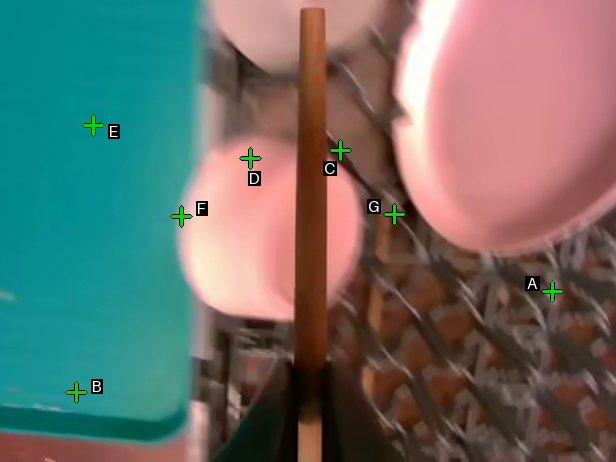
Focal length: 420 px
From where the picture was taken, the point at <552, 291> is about 34 centimeters away.
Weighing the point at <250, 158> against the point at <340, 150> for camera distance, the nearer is the point at <250, 158>.
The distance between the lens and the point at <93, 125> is 33 centimeters.
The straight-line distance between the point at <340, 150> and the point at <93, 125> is 20 centimeters.
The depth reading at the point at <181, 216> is 34 centimeters.
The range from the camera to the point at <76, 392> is 37 centimeters.
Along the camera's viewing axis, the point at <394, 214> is 33 centimeters out.
